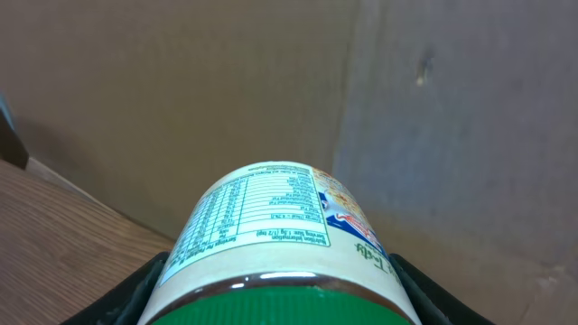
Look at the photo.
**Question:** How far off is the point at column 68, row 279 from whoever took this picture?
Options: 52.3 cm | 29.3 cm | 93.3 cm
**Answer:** 29.3 cm

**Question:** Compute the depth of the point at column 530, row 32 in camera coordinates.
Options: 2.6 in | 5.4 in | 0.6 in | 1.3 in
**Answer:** 5.4 in

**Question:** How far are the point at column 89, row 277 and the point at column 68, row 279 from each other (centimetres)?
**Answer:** 2.0 cm

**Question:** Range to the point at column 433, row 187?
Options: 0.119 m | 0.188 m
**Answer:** 0.188 m

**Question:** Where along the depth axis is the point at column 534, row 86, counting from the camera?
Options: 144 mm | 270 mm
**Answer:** 144 mm

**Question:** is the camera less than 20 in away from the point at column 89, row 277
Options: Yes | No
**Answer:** Yes

